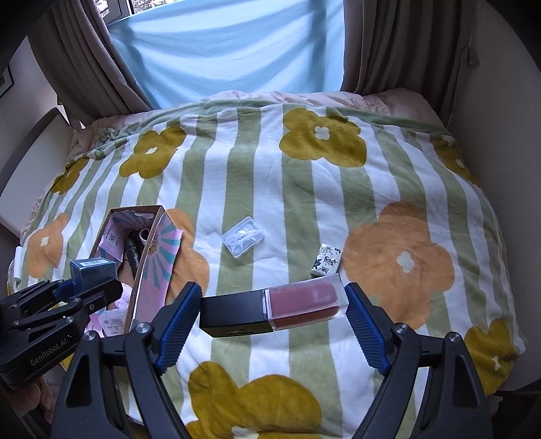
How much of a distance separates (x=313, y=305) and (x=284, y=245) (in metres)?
0.329

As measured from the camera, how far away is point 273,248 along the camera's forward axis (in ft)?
1.407

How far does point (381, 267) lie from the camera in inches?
14.81

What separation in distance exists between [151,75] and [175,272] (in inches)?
41.24

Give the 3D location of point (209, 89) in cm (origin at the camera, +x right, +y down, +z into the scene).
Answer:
(-32.3, -74.0, 86.6)

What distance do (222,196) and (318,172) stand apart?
0.240m

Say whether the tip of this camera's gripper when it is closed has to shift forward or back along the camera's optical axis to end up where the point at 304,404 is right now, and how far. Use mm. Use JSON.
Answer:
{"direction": "forward", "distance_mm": 101}

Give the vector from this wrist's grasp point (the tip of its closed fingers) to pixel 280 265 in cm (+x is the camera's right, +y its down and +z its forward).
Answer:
(1.8, 3.5, 28.2)

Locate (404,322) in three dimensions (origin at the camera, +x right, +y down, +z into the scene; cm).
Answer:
(25.9, 17.8, 30.9)

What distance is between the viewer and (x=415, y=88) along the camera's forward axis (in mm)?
603

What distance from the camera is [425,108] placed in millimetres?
543

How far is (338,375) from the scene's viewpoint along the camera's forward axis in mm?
262

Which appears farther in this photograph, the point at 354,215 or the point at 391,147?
the point at 391,147

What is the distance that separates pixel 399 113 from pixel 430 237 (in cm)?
52.1

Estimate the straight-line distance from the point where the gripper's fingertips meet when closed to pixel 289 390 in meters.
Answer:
0.251

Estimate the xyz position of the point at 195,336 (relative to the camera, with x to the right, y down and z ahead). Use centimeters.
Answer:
(-14.5, 20.5, 34.4)

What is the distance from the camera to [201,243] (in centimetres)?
44.8

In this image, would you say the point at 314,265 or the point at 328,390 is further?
the point at 314,265

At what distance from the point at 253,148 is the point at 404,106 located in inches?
24.86

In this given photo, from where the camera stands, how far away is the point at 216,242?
1.470 ft

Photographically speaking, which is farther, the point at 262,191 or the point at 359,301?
the point at 262,191

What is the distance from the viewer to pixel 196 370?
0.290m

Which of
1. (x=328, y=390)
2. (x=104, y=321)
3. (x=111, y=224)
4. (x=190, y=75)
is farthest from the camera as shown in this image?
(x=190, y=75)

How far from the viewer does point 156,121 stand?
26.18 inches

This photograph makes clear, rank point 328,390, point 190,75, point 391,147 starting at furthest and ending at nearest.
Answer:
point 190,75 > point 391,147 > point 328,390

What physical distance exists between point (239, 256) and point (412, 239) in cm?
38.8

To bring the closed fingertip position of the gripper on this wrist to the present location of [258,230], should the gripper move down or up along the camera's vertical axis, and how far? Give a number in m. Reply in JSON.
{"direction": "up", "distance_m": 0.037}
